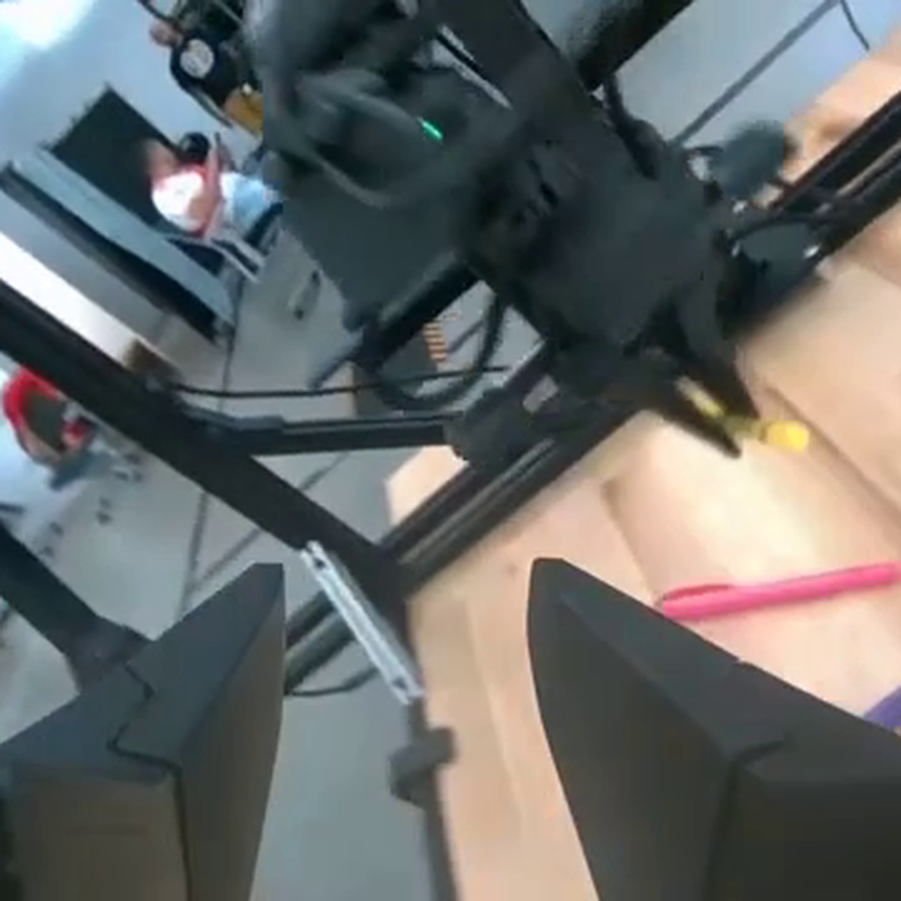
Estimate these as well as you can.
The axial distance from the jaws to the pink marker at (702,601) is 32.3cm.
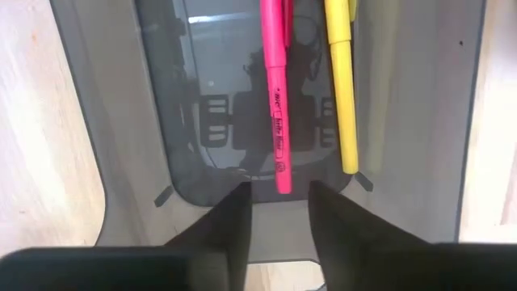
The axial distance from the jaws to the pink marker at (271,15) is 3.8cm.
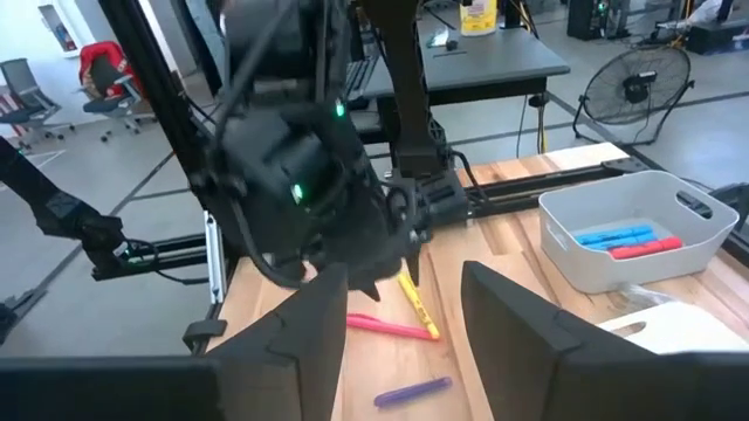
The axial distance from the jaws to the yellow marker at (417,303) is 34.4cm.
